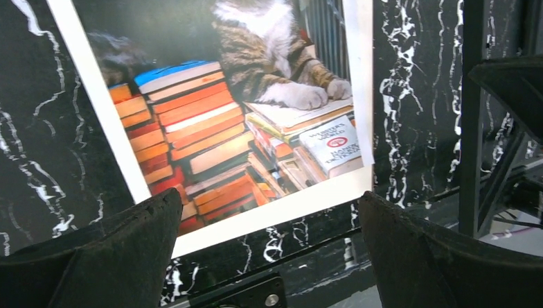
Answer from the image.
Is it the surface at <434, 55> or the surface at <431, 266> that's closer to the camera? surface at <431, 266>
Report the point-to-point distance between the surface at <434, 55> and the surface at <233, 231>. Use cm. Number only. 36.6
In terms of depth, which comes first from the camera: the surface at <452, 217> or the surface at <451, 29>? surface at <451, 29>
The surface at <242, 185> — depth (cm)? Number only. 36.0
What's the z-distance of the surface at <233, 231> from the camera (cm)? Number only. 37.3
